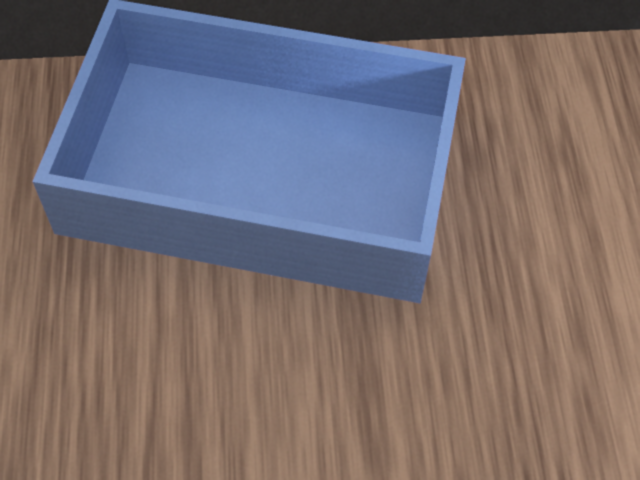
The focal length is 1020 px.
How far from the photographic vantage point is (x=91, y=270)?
32.5 cm

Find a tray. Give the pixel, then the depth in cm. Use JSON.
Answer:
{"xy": [255, 149], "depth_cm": 34.6}

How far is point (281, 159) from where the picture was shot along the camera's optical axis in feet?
1.129

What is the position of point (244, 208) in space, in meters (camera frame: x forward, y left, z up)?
(0.334, 0.025, 0.010)

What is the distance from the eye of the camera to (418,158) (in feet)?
1.131

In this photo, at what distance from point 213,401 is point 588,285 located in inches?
4.88

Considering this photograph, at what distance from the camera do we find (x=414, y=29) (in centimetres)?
50.7

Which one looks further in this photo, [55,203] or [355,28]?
[355,28]

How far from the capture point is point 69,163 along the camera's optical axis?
1.059 feet

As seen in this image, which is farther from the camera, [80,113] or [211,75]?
[211,75]

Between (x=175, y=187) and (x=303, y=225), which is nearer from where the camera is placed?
(x=303, y=225)

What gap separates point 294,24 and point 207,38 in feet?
0.523

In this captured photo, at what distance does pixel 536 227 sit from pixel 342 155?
0.069 metres

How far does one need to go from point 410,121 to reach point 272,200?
0.057 m

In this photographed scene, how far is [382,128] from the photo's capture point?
35.1 centimetres

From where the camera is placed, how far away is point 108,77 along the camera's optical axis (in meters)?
0.345

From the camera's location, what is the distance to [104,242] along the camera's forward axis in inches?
12.97

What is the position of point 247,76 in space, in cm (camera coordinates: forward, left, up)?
(35.7, 2.5, 5.7)
